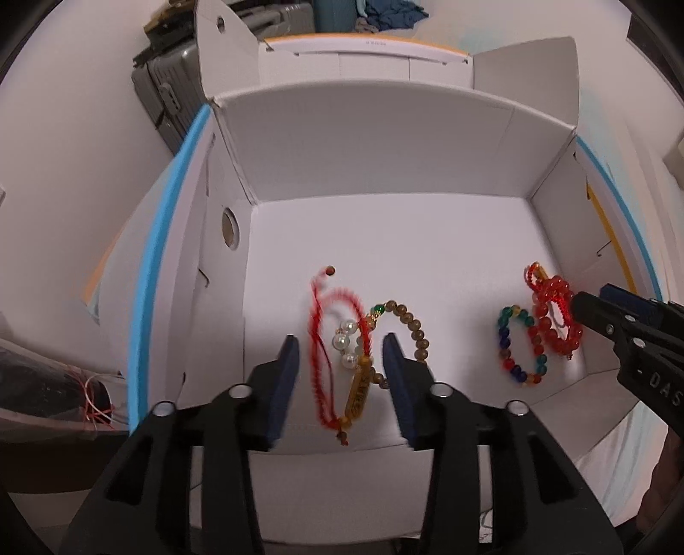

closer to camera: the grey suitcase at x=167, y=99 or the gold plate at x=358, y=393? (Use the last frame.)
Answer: The gold plate.
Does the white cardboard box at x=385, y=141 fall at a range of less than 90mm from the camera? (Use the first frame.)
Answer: No.
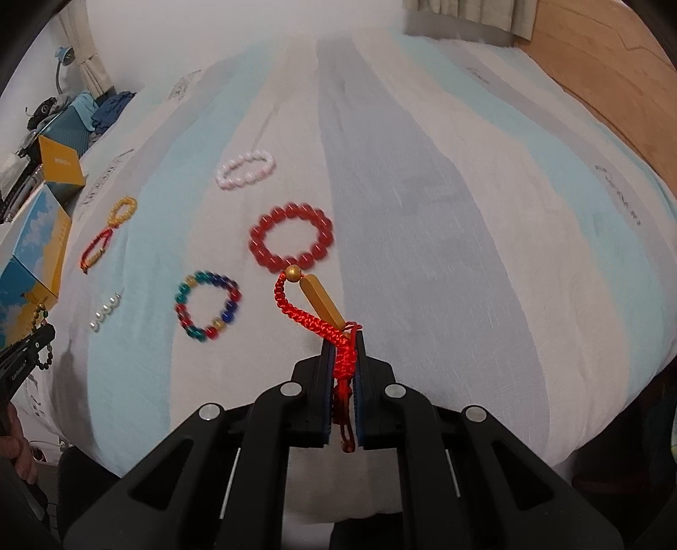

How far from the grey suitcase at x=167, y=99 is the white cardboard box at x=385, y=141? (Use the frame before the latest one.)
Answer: 493mm.
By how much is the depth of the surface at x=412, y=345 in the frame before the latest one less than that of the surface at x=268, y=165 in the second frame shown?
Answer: 91mm.
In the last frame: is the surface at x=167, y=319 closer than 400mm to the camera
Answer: Yes.
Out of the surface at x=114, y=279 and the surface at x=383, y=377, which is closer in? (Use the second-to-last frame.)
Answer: The surface at x=383, y=377.
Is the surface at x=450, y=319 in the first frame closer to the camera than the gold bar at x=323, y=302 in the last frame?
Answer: No.
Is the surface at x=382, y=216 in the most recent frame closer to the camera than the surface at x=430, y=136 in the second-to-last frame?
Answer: No.
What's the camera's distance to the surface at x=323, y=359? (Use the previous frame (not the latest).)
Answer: 187mm.
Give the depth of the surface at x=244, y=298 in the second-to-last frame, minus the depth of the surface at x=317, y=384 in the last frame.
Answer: 129mm.
